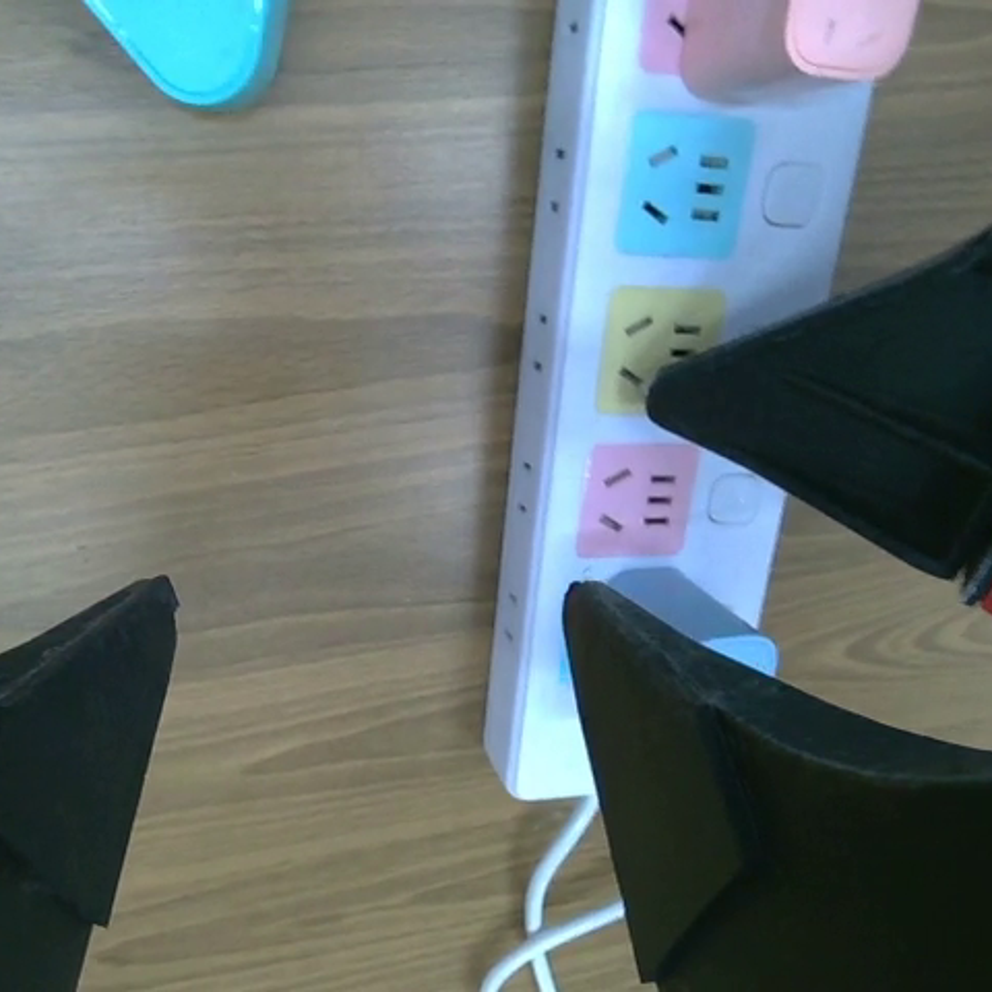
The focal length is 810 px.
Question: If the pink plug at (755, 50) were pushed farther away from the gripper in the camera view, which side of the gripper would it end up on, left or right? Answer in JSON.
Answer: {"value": "right"}

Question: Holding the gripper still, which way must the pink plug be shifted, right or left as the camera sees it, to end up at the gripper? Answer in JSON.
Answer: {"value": "left"}

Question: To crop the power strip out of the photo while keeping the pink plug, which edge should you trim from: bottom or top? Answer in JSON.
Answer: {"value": "bottom"}

